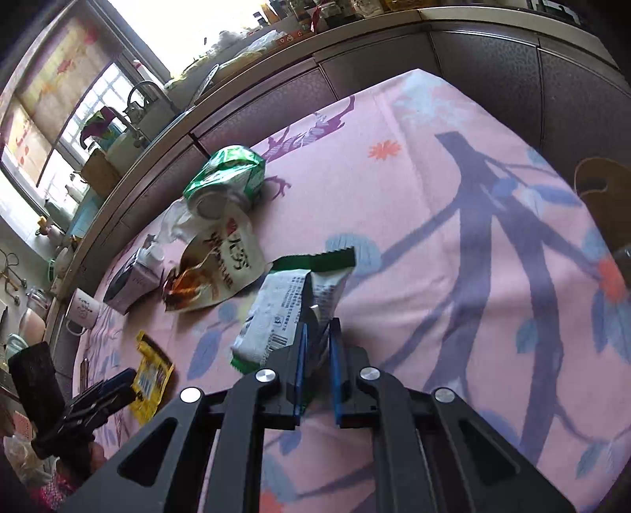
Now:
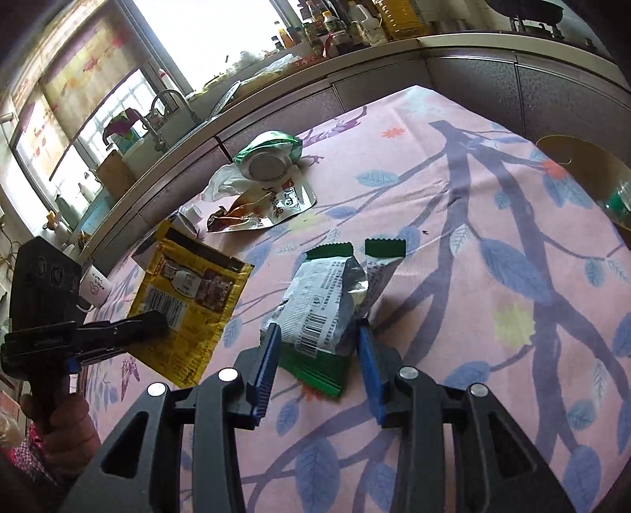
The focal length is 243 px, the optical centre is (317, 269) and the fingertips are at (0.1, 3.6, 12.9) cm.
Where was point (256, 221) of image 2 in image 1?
[207, 292]
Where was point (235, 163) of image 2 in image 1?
[185, 200]
